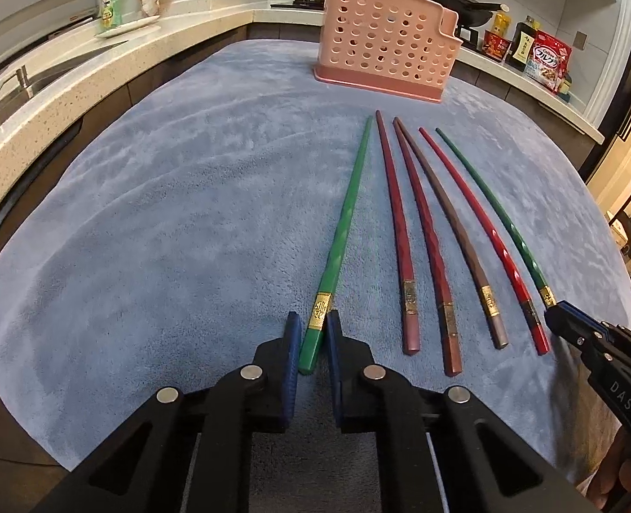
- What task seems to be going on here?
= Picking up or sorting chopsticks
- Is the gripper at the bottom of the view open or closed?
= Slightly open, around a green chopstick
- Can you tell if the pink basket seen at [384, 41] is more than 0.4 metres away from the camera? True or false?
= false
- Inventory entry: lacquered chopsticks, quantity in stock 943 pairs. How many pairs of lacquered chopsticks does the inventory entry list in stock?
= The entry lists 943 pairs in stock.
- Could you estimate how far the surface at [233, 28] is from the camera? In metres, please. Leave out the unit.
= 0.472
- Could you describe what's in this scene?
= A round table covered with a soft blue-grey cloth holds several chopsticks in green, red and brown, with a pink perforated basket behind them. Dark gripper jaws reach in from the bottom, and another gripper is visible at the right. Kitchen counters with a sink and some food packages are in the background.
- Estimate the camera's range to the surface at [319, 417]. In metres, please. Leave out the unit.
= 0.104
